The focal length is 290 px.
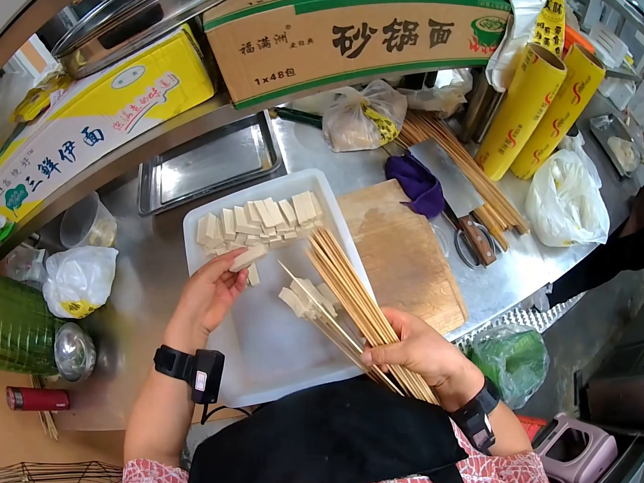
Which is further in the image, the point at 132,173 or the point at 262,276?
the point at 132,173

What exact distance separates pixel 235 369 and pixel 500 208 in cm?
66.1

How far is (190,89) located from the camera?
0.34 m

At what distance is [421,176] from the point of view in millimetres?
595

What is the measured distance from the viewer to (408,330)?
304 millimetres

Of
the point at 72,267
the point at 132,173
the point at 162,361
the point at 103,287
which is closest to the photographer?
the point at 162,361

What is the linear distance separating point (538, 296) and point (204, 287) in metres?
0.76

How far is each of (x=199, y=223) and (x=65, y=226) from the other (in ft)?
1.50

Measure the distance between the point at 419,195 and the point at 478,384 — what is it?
40.3 cm

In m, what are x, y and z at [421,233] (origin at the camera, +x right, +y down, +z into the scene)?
(0.203, -0.016, 0.561)

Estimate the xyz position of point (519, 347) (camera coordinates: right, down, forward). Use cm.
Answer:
(98.3, 50.7, 109.6)

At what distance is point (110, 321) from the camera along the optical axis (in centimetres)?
57.5

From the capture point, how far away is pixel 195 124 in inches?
17.87

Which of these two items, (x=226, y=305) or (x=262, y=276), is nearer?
(x=226, y=305)

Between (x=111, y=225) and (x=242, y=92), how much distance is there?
57.3 cm

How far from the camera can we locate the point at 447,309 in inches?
19.78

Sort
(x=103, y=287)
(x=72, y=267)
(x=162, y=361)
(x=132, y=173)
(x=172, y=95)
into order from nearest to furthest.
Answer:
1. (x=162, y=361)
2. (x=172, y=95)
3. (x=72, y=267)
4. (x=103, y=287)
5. (x=132, y=173)

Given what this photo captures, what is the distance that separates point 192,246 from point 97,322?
413 millimetres

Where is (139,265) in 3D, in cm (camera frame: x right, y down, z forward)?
(-47.2, 5.9, 63.8)

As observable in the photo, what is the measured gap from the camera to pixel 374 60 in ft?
1.13

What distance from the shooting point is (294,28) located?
0.885ft

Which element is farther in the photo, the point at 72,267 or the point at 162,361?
the point at 72,267

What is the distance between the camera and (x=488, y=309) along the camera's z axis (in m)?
0.53
